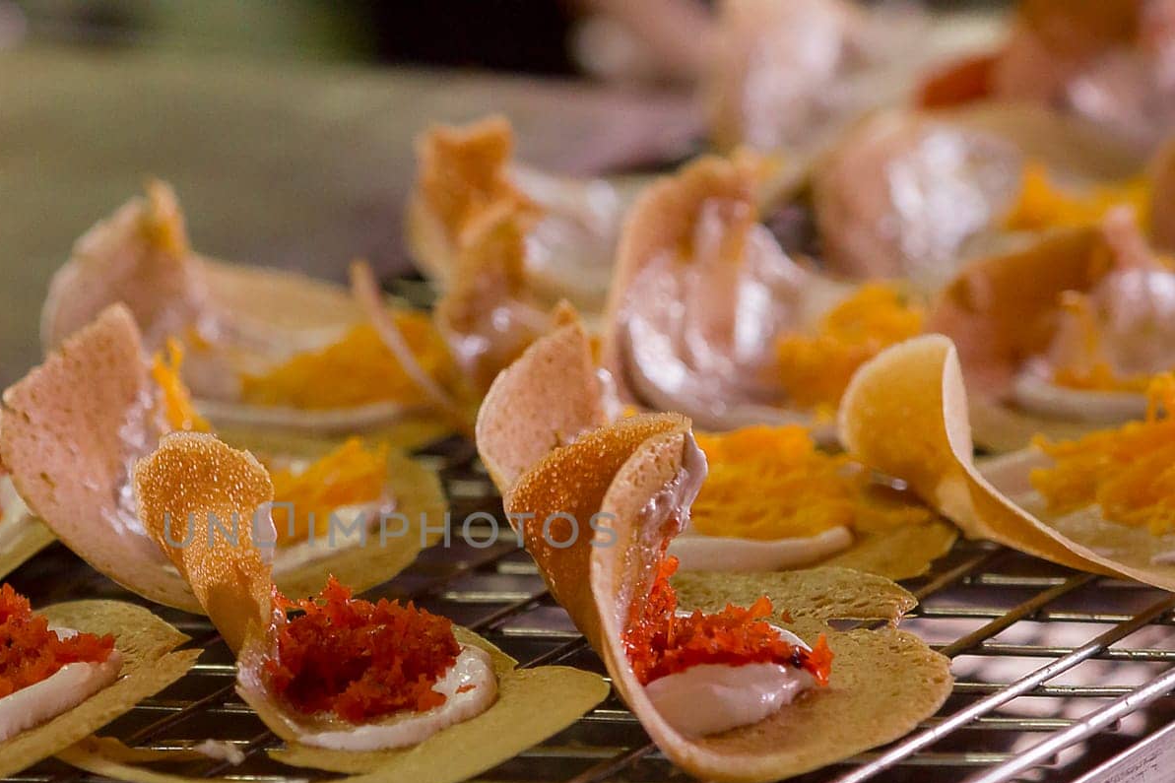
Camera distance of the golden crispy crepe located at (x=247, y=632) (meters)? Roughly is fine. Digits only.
0.38
